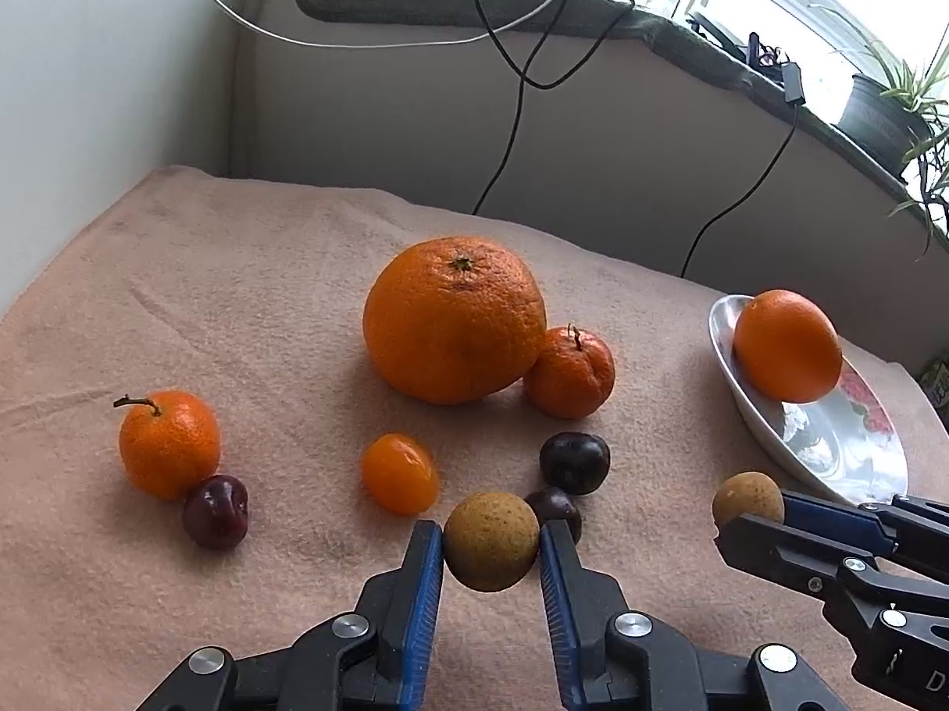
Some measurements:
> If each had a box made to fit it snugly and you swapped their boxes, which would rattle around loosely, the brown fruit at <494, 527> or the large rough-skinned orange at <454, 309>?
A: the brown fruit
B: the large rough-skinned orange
A: the brown fruit
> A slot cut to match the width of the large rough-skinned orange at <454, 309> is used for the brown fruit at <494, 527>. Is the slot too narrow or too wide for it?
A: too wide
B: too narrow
A: too wide
